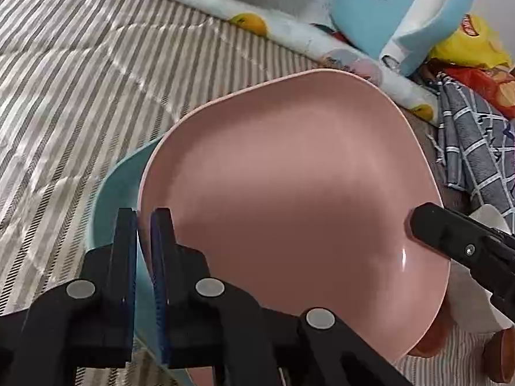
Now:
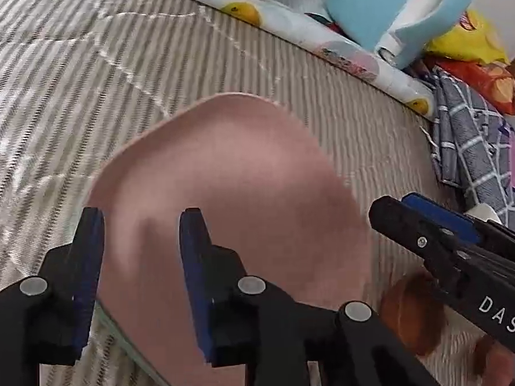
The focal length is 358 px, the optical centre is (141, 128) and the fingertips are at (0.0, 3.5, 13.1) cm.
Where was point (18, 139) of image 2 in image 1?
[35, 143]
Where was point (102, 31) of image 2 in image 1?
[114, 42]
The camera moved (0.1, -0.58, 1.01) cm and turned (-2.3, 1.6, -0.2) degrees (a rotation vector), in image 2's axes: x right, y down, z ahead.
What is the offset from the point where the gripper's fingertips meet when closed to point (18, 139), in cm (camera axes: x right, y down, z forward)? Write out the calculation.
Match in image 1: (35, 143)
Lens distortion: small
With the camera's turn undone = (35, 143) rotated by (2.3, -1.6, 0.2) degrees = (24, 128)
Disparity in y = 128 - 139 = -11 px
Pixels from centre = 128 - 128 = 0 px
Depth = (focal length * move down - pixels from centre * move ahead) / disparity = (358 * (-0.58) - 0 * 1.01) / (-11) = (-207.64 - 0) / (-11) = -207.64 / (-11) = 18.9 cm
Right of the camera: about -6.7 cm
Down from the camera: about 0.6 cm
Offset = (right, down, depth) - fingertips = (-6.7, 0.6, 18.9) - (0.0, 3.5, 13.1) = (-6.7, -2.9, 5.8) cm
Would closing now pinch that exact spot? no
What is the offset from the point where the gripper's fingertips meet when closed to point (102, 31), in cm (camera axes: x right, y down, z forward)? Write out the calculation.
Match in image 1: (114, 42)
Lens distortion: small
With the camera's turn undone = (114, 42) rotated by (2.3, -1.6, 0.2) degrees = (104, 26)
Disparity in y = 26 - 31 = -5 px, too small to triangulate
Depth: about 26.2 cm
Right of the camera: about -2.9 cm
Down from the camera: about -7.3 cm
Offset = (right, down, depth) - fingertips = (-2.9, -7.3, 26.2) - (0.0, 3.5, 13.1) = (-2.9, -10.8, 13.1) cm
Would closing now pinch that exact spot? no
